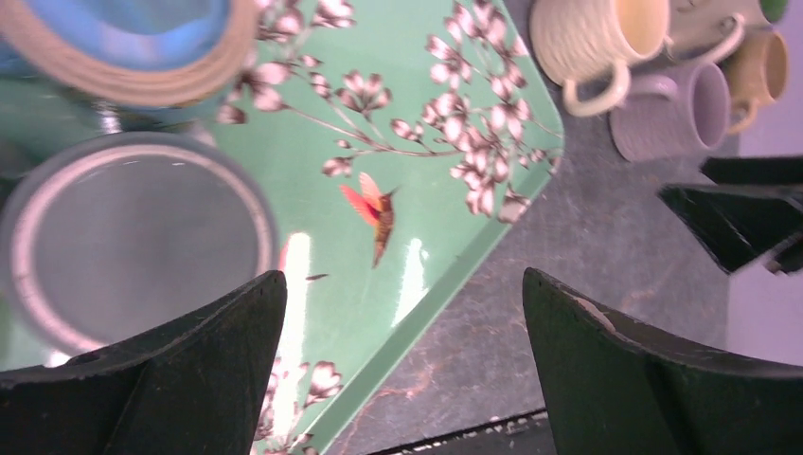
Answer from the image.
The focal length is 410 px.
- Tell me whether the grey round cup located at (x=137, y=227) or the mug located at (x=670, y=122) is closer to the end effector's fingertips. Reply in plain English.
- The answer is the grey round cup.
- How far forward must the end effector still travel before its fingertips draw even with the tray located at (x=388, y=127)? A rough figure will do. Reply in plain English.
- Approx. 0.18 m.
